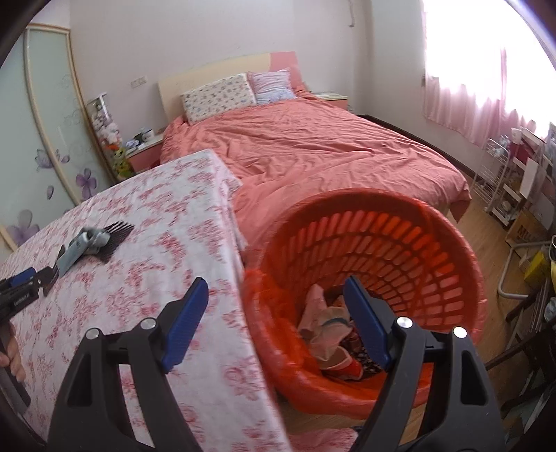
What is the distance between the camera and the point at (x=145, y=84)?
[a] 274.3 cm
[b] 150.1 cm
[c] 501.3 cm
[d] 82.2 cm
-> [b]
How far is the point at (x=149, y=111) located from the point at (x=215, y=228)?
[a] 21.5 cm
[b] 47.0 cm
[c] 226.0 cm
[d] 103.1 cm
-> [c]
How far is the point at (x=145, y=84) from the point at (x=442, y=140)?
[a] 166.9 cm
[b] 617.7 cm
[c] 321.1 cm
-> [c]
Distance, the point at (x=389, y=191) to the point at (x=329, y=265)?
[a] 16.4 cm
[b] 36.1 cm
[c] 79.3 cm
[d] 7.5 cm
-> [a]
